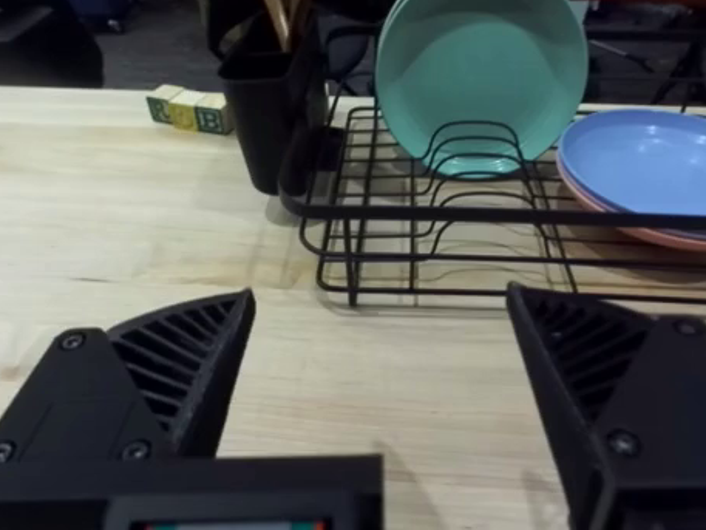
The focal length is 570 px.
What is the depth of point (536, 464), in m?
0.305
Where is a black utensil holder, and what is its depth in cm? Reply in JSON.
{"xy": [261, 99], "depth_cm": 38.2}
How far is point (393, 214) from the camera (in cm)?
31.8
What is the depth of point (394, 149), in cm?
55.9
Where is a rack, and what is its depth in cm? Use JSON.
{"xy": [416, 234], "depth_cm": 45.6}
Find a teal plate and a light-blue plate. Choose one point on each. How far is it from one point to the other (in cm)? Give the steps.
Teal plate: at (481, 57), depth ≈ 48.4 cm
Light-blue plate: at (660, 161), depth ≈ 47.2 cm
Difference in the image plane ≈ 17.3 cm
Depth difference = 48.4 − 47.2 = 1.2 cm
Distance = √(difference in the image plane² + depth difference²) = √(17.3² + 1.2²) = 17.3 cm
